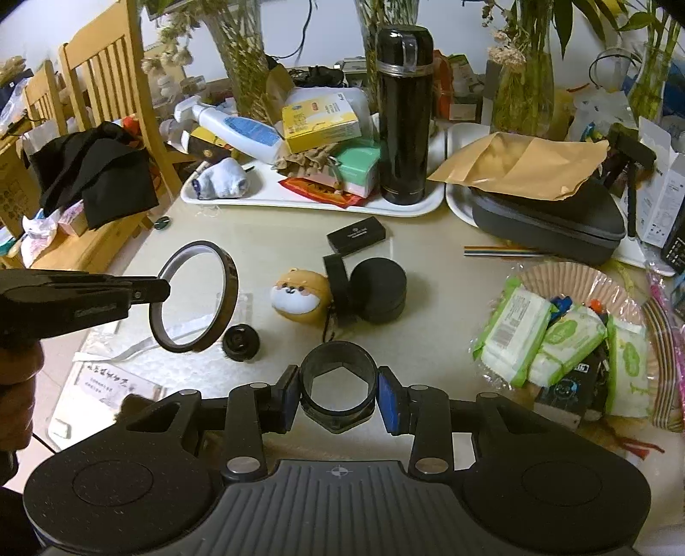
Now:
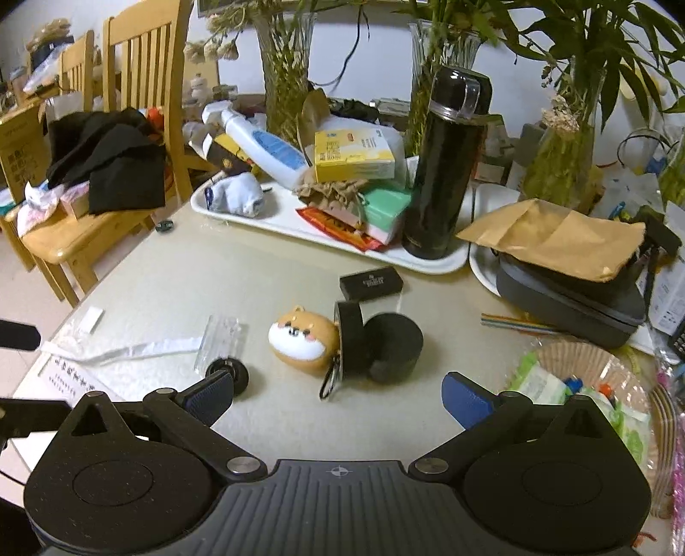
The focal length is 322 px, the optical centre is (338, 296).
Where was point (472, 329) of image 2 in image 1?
[456, 262]
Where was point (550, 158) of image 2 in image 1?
[512, 90]
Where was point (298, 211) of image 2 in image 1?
[280, 182]
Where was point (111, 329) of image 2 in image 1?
[133, 325]
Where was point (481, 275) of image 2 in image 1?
[459, 211]
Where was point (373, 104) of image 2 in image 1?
[337, 66]
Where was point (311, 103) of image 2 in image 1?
[274, 81]
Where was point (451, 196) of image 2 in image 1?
[416, 144]
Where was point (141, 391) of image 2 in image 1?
[168, 373]
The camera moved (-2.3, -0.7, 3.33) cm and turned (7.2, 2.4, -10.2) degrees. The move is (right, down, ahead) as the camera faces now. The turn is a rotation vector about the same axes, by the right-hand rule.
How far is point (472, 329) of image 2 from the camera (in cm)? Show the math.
In image 1: (456, 262)
Lens distortion: too large to triangulate
Depth: about 33.6 cm
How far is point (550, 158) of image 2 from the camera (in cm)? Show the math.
In image 1: (512, 90)
Lens distortion: too large to triangulate
Depth: about 37.4 cm
